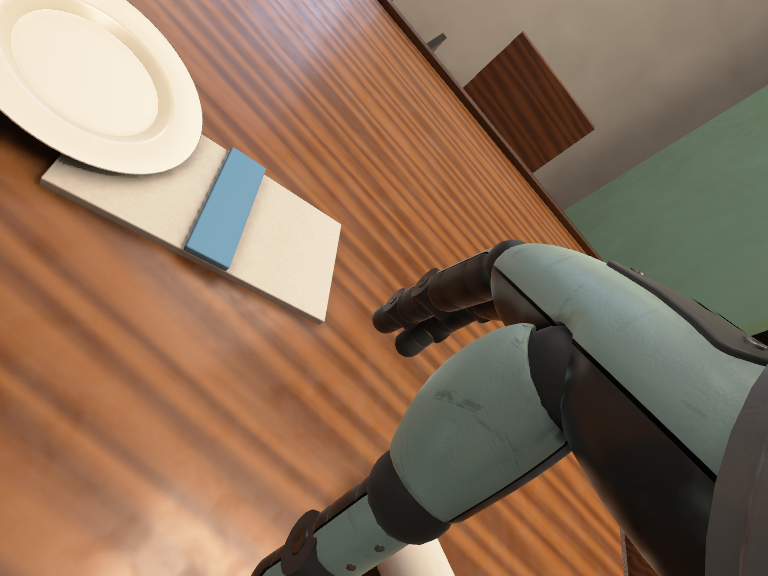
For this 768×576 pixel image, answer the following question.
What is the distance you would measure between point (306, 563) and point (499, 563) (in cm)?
60.9

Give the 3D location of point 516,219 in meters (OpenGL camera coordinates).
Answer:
(0.359, 0.185, -1.222)

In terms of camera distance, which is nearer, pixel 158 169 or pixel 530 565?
pixel 158 169

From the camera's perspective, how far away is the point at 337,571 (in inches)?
3.71

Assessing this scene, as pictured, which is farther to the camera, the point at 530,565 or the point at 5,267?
the point at 530,565

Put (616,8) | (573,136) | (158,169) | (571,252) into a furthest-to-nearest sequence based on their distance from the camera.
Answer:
(616,8) > (573,136) > (158,169) > (571,252)

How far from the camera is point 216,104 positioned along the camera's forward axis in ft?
2.082

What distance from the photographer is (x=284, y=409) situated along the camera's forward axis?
19.14 inches

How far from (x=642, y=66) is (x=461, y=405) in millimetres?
4238

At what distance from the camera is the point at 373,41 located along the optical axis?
3.682ft

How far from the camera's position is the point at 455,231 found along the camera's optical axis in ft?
3.109

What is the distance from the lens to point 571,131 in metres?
2.016

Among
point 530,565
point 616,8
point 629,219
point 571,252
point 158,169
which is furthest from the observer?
point 616,8

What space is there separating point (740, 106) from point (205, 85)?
9.059 ft

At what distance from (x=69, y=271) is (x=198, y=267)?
12.0cm

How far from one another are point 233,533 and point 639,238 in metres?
2.225

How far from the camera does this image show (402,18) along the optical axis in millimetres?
1285

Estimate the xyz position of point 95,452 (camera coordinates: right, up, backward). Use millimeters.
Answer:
(-228, -130, -357)

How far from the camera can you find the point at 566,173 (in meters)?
4.057

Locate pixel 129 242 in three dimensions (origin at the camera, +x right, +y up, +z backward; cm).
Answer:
(-25.7, 4.6, -45.5)

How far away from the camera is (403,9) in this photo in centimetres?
372.0

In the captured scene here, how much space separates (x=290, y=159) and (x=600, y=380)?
682mm
